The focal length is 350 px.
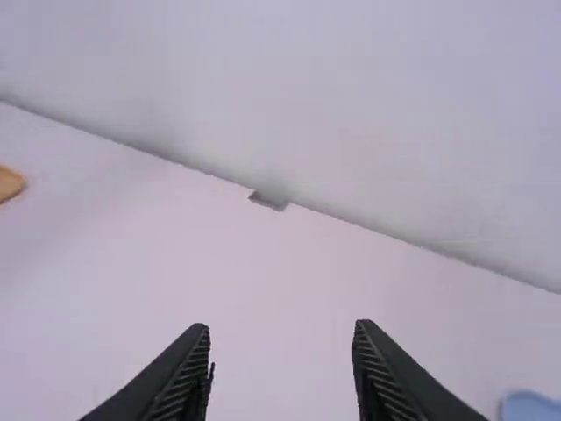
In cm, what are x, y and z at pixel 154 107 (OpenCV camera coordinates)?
(-23.5, -19.8, 63.3)

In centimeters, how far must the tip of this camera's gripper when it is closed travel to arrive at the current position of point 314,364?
31.6

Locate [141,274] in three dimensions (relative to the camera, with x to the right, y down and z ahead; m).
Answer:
(-0.183, 0.079, 0.448)

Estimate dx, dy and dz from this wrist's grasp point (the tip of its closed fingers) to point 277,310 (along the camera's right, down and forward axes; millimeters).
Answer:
(-6, 84, 335)

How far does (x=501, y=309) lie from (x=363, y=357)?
48.2 cm

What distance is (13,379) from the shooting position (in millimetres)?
336

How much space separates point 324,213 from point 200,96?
0.293m

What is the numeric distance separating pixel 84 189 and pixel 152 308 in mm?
276

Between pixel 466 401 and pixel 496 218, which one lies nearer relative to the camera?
pixel 466 401

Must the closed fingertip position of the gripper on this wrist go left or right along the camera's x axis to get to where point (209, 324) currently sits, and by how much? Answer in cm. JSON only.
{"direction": "left", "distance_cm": 8.5}

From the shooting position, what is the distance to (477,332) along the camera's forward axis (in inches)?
17.01

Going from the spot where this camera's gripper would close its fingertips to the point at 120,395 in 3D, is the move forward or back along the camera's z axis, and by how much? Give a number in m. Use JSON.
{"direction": "back", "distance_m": 0.036}

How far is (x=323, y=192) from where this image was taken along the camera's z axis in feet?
1.933

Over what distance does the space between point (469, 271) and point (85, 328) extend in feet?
1.716

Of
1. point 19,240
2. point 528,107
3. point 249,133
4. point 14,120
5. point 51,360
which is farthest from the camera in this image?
point 14,120

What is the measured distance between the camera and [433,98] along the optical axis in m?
0.440

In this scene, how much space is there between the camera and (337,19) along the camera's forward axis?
43.3 cm

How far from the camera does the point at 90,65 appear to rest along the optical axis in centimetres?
63.9

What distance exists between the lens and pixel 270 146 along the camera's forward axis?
0.581 m

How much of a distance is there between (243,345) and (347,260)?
0.200 m

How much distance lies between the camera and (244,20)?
48.1cm

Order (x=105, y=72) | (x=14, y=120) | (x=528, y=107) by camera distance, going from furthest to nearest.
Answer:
(x=14, y=120)
(x=105, y=72)
(x=528, y=107)

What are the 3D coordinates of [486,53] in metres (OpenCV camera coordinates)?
(0.235, -0.185, 0.390)

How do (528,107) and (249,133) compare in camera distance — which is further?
(249,133)

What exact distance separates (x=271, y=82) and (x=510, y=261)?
0.454 meters

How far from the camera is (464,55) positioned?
0.400m
